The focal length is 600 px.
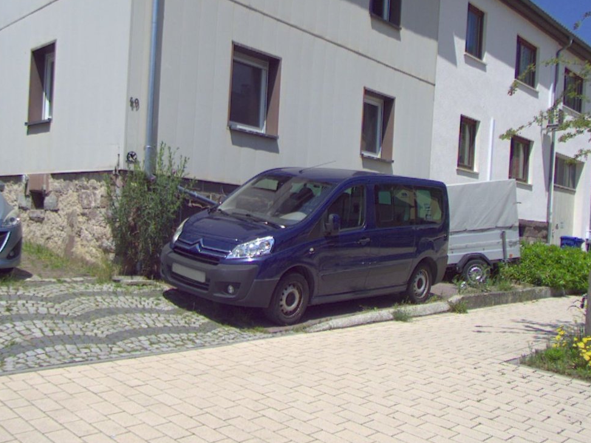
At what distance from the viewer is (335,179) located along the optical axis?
26.3 feet

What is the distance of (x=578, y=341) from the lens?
7.01m

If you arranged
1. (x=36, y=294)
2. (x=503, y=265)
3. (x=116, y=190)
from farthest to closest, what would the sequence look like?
(x=503, y=265) → (x=116, y=190) → (x=36, y=294)

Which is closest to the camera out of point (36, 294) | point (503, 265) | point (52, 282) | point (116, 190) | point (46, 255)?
point (36, 294)

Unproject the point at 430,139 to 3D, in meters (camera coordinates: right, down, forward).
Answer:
(3.07, -1.82, 14.71)

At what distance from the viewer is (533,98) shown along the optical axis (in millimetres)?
19474

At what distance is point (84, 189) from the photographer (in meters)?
8.96

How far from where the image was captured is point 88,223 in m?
8.87

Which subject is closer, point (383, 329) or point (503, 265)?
point (383, 329)

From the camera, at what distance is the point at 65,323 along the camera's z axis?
19.1ft

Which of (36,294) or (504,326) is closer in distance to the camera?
(36,294)

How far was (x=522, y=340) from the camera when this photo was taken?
25.2 ft

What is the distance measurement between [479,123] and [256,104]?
320 inches

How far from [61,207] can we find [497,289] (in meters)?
7.61

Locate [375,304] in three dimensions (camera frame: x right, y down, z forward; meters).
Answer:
(1.12, 1.16, 8.90)

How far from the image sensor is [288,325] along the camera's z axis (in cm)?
729

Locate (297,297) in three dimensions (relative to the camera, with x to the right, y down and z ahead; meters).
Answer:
(0.01, 0.89, 7.40)

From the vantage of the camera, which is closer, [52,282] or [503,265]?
[52,282]

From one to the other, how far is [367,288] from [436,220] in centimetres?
183

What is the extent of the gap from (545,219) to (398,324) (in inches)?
548

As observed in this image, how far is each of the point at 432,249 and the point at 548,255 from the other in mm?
5981

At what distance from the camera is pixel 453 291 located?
36.5 feet

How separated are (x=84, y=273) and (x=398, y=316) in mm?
4389
